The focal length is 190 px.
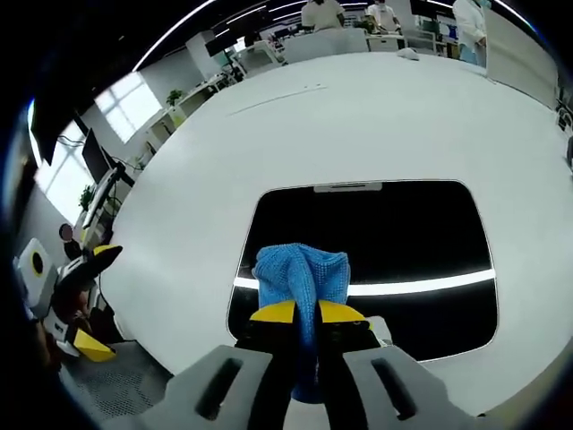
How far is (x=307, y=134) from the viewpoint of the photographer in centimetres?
26.7

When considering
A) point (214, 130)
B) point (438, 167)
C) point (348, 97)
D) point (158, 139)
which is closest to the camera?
point (438, 167)

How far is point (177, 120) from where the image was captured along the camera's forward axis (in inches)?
118.45

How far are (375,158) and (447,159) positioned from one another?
3.73 inches

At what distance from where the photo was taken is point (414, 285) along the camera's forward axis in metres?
0.114

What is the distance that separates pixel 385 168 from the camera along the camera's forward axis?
0.187m

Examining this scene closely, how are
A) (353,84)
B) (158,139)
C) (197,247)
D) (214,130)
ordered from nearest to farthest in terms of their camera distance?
(197,247) < (353,84) < (214,130) < (158,139)

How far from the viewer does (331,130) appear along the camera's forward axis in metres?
0.256

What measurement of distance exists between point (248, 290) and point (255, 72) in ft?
7.469

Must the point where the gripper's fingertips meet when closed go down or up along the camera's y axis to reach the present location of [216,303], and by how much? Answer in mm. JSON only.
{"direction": "down", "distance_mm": 30}

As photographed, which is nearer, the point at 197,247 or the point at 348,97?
the point at 197,247

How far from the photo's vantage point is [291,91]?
418 millimetres

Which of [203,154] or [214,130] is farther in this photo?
[214,130]

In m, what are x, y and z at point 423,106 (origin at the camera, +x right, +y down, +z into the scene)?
(0.225, -0.200, 0.237)

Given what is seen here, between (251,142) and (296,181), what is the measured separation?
153 millimetres

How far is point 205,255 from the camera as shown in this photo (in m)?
0.199

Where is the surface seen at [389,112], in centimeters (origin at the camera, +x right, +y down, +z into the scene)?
(15.1, -17.2, 24.6)

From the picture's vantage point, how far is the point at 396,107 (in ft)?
0.820

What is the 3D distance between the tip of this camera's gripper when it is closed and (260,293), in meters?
0.042

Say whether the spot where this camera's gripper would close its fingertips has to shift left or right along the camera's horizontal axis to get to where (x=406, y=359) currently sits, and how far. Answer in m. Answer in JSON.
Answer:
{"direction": "right", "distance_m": 0.029}

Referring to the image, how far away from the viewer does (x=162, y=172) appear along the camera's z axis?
1.368 ft

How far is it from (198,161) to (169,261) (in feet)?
0.739

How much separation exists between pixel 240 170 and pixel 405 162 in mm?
225

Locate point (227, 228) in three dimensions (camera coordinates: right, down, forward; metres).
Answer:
(-0.081, 0.013, 0.210)

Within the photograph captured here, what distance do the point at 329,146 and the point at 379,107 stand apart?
14.1cm

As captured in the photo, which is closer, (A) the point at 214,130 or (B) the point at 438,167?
(B) the point at 438,167

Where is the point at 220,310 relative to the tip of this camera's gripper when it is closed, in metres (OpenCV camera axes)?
(-0.085, 0.034, 0.028)
